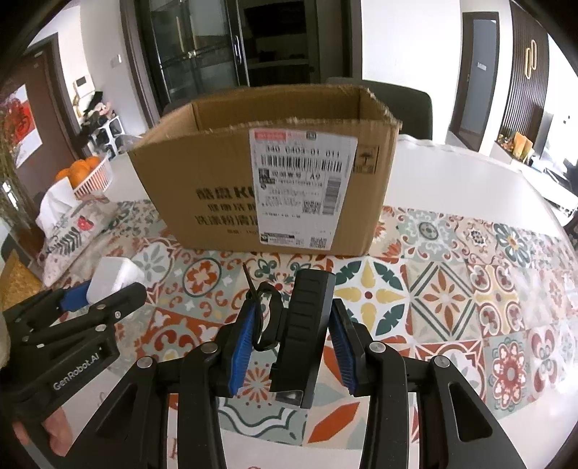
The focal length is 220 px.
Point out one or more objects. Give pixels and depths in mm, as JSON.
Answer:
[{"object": "black clip-on light", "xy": [303, 336], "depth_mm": 99}, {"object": "cardboard box", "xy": [267, 180], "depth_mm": 175}]

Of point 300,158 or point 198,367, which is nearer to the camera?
point 198,367

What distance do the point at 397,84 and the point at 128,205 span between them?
1.396m

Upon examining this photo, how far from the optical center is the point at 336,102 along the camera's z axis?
0.763ft

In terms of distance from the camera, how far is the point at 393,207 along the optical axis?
0.966ft

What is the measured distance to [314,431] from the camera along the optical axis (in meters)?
0.136

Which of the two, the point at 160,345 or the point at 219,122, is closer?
the point at 160,345

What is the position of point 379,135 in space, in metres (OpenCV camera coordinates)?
(0.060, -0.078, 0.131)

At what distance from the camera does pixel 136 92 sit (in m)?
1.068

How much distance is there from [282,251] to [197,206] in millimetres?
106

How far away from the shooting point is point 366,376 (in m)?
0.065

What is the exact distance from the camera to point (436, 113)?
39.02 inches

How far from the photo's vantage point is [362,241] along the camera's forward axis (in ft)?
0.730

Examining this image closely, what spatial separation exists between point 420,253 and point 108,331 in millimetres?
310

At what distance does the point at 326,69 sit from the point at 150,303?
5.168 feet

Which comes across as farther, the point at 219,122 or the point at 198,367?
the point at 219,122

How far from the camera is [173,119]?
0.216 m

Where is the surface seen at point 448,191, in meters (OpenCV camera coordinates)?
(0.278, -0.101, 0.316)
